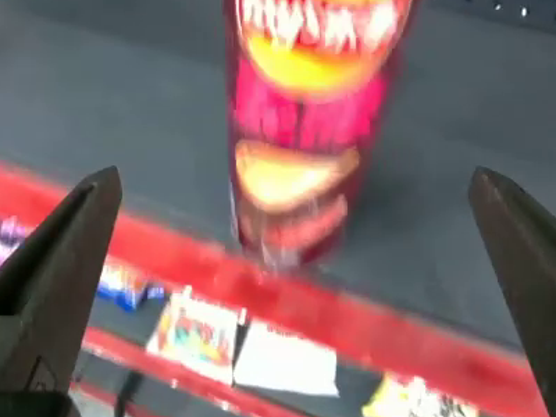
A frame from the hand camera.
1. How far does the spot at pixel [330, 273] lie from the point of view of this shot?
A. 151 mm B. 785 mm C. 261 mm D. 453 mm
C. 261 mm
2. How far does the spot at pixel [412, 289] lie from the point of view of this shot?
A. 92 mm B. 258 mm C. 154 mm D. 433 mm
B. 258 mm
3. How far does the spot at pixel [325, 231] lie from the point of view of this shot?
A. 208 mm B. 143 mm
A. 208 mm
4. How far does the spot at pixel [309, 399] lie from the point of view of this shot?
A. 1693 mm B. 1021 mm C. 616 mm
C. 616 mm
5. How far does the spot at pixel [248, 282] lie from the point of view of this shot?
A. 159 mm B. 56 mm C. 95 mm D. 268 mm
D. 268 mm
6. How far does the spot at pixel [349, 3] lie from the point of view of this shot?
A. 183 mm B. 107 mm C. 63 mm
B. 107 mm
